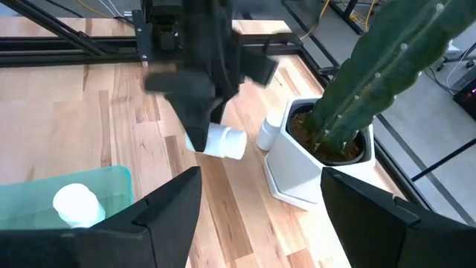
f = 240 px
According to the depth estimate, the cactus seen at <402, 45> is 8.2 inches from the camera.
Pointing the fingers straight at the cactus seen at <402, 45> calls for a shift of 5.1 inches right and 2.2 inches up.
